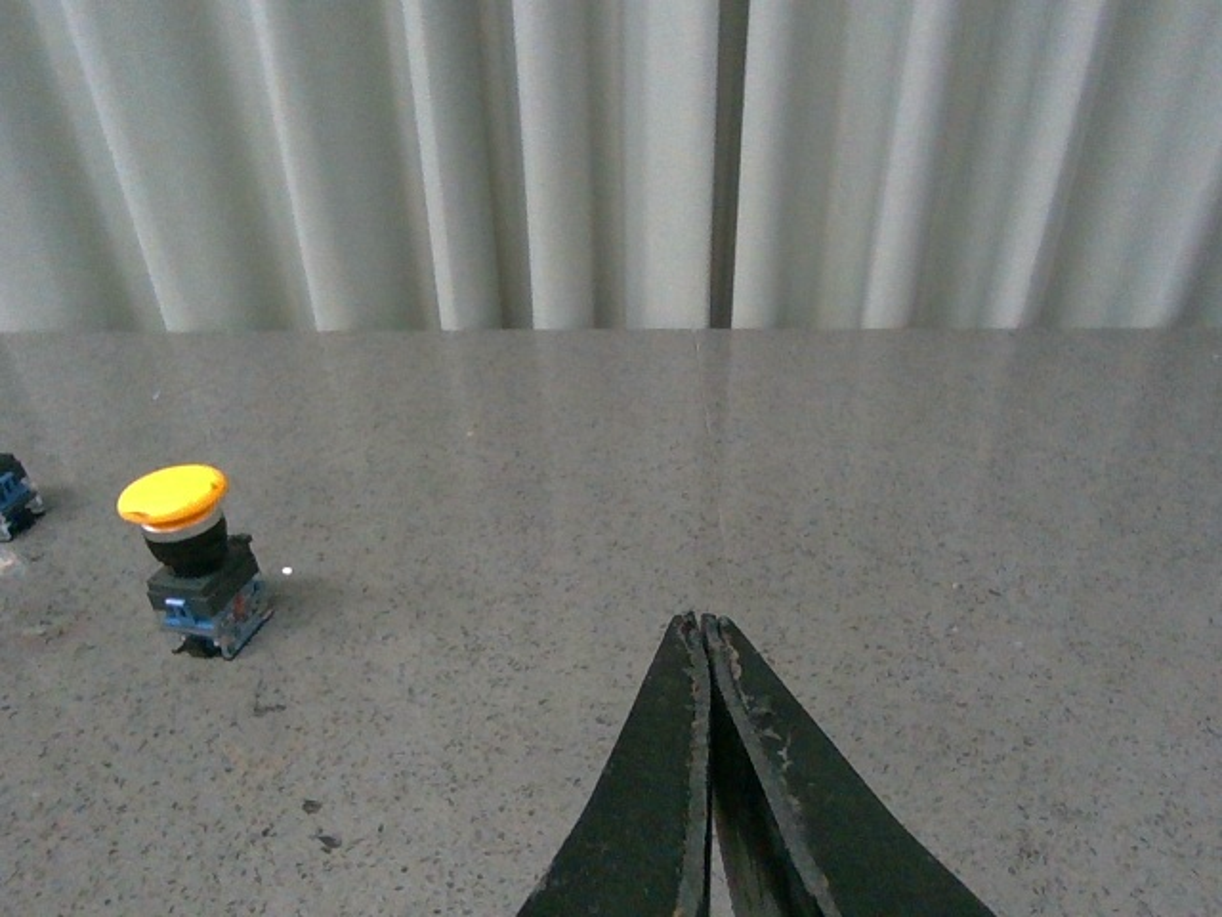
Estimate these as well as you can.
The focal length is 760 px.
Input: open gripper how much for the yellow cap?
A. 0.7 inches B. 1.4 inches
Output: B
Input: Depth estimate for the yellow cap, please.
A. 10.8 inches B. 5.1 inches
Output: A
